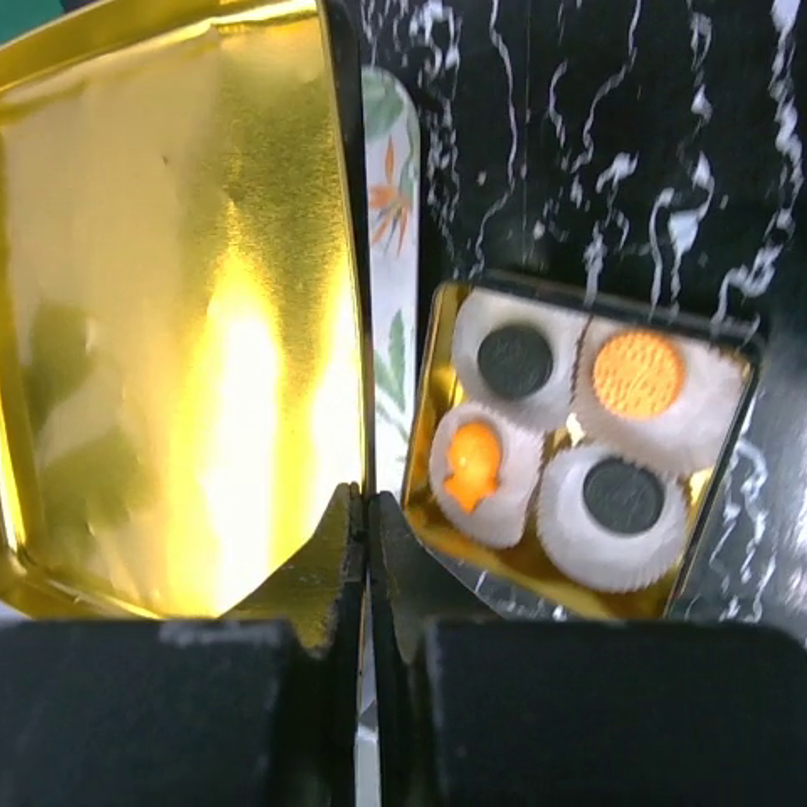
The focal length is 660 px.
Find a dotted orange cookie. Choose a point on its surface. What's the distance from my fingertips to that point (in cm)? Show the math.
Where the fingertips would meet: at (366, 496), depth: about 14.9 cm
Dotted orange cookie: at (639, 370), depth: about 35.6 cm
Ahead = object depth - fingertip depth = 35.6 - 14.9 = 20.7 cm
Right of the fingertips: about 14.5 cm
Down from the fingertips: about -4.1 cm
Straight-line distance = sqrt(ahead^2 + right^2 + down^2) = sqrt(20.7^2 + 14.5^2 + (-4.1)^2) = 25.6 cm
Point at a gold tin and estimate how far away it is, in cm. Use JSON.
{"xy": [135, 175], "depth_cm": 18.2}
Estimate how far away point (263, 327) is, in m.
0.169
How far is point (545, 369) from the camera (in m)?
0.387
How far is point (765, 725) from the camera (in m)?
0.030
